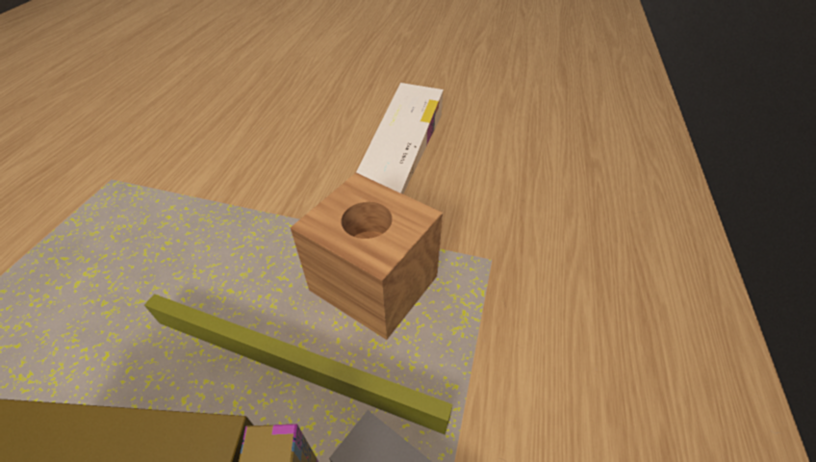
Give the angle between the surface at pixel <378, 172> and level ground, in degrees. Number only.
10
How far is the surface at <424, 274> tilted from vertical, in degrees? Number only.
0
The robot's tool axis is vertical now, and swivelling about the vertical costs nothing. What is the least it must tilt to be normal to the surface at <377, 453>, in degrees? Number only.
0
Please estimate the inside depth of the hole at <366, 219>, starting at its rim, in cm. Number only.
3.0
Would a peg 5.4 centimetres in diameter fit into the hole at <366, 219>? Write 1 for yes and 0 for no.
0
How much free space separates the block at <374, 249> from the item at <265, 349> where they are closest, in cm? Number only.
3.6
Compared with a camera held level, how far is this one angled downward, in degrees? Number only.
48
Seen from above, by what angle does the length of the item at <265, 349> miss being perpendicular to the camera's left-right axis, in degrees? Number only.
69
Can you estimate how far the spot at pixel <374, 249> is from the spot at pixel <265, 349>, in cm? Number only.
9.4
